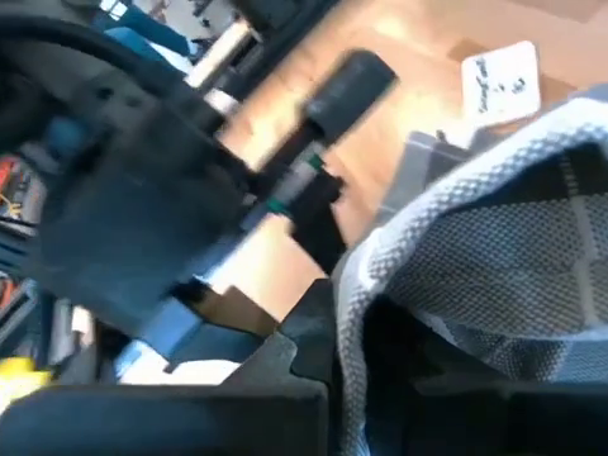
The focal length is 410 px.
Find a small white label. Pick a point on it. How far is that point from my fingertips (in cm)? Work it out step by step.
Where the fingertips would meet: at (341, 299), depth ≈ 10.9 cm
Small white label: at (499, 71), depth ≈ 21.7 cm
Ahead = object depth - fingertip depth = 21.7 - 10.9 = 10.8 cm
Right of the fingertips ≈ 9.5 cm
Down from the fingertips ≈ -10.2 cm
Total distance = √(ahead² + right² + down²) = √(10.8² + 9.5² + (-10.2)²) = 17.6 cm
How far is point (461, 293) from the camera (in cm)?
10.0
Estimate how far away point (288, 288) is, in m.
0.250
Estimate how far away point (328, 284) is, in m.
0.097
